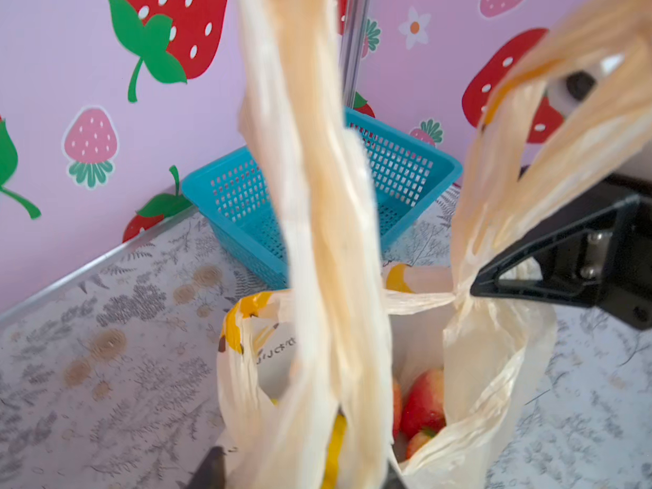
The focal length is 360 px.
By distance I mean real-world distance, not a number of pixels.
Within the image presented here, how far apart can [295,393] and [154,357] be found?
39.8 centimetres

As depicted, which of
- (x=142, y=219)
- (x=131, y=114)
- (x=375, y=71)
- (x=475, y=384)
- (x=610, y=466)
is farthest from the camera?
(x=375, y=71)

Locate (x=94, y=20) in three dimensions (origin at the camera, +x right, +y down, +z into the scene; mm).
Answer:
(-259, -234, 386)

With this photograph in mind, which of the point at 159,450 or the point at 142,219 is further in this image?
the point at 142,219

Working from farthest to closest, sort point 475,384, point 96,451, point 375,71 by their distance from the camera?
point 375,71 → point 96,451 → point 475,384

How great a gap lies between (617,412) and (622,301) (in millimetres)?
326

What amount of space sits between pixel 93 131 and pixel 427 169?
0.489 metres

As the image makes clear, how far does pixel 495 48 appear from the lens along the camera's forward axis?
0.633 meters

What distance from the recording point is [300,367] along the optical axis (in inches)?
2.89

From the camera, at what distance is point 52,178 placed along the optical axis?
0.414 meters

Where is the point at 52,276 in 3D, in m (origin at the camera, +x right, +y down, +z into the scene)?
(-0.383, 0.042, 0.463)

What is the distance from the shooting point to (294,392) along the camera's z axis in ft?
0.241

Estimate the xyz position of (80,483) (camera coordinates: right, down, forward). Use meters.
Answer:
(-0.235, 0.213, 0.310)

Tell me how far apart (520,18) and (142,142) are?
0.603 m

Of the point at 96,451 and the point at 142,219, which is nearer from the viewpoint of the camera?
the point at 96,451

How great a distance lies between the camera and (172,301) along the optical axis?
45.8 cm

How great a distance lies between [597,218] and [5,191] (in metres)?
0.543

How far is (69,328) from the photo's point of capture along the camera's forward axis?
0.413 meters

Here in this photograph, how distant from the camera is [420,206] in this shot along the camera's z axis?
48.4 centimetres

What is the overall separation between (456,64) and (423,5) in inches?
4.49

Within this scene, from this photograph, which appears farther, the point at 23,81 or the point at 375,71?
the point at 375,71

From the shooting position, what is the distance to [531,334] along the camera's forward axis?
8.88 inches

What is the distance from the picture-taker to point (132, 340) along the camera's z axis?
0.414 meters
